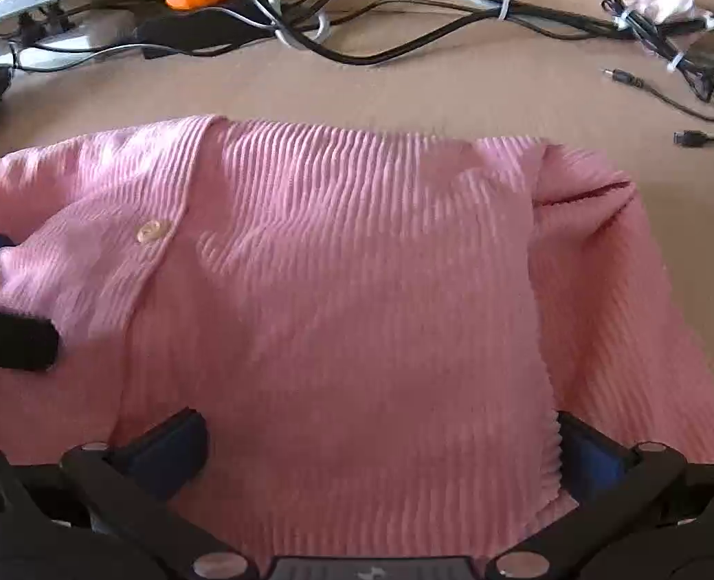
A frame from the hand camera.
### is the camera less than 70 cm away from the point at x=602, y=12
Yep

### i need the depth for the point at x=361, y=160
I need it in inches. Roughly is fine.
Around 7 in

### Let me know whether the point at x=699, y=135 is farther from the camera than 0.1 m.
Yep

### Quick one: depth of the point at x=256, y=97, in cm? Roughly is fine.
Around 30 cm

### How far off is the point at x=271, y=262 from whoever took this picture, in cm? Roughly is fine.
Around 16 cm

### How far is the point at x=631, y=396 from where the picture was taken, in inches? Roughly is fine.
Around 6 in

